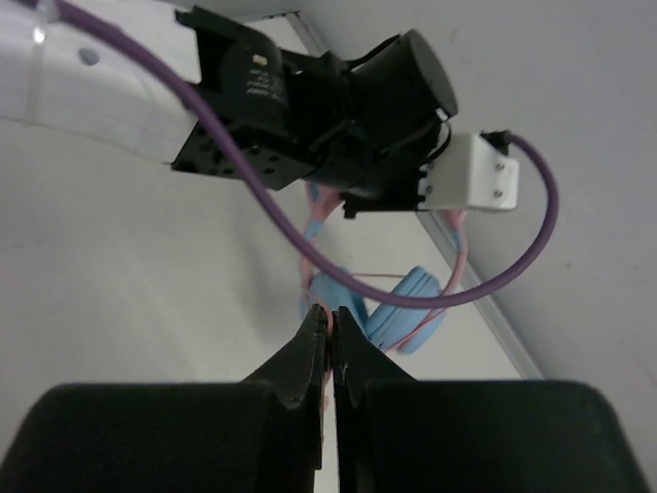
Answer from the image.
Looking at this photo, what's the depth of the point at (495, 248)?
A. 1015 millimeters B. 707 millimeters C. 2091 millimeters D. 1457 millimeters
B.
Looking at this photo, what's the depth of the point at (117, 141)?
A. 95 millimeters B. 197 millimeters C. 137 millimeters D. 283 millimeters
B.
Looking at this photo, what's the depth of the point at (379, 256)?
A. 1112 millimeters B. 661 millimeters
B.
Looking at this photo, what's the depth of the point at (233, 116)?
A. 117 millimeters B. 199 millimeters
B.
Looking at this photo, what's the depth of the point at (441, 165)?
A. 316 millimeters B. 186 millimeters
A.
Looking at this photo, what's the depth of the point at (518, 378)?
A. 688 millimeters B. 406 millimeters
A.
